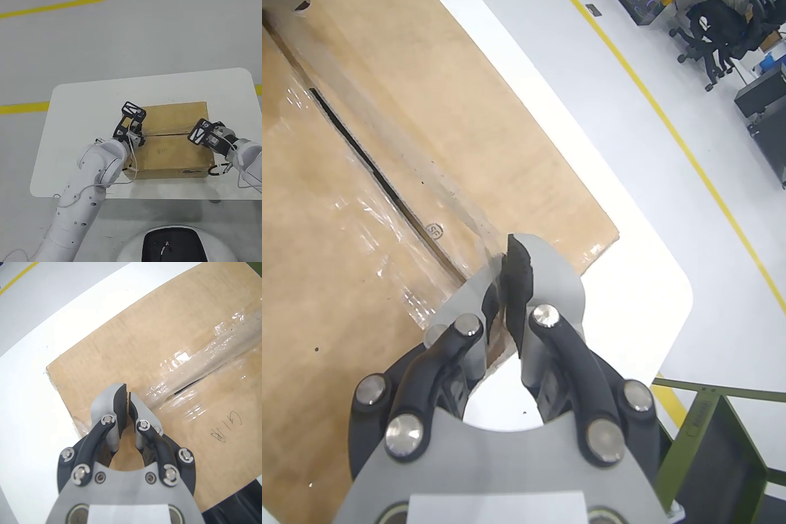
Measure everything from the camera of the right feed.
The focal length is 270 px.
Query: How far back from the lens is the tape at [349, 84]?
A. 26 cm
B. 14 cm
Result: B
Query: How far back from the lens is the point at [556, 328]?
A. 15 cm
B. 8 cm
Result: B
Query: How far back from the lens is the point at [672, 71]?
A. 427 cm
B. 303 cm
C. 215 cm
Result: C
Query: How far back from the lens is the point at [658, 96]?
A. 119 cm
B. 74 cm
C. 191 cm
Result: C
Query: How far back from the lens is the point at [568, 202]?
A. 30 cm
B. 13 cm
C. 8 cm
D. 19 cm
Result: D
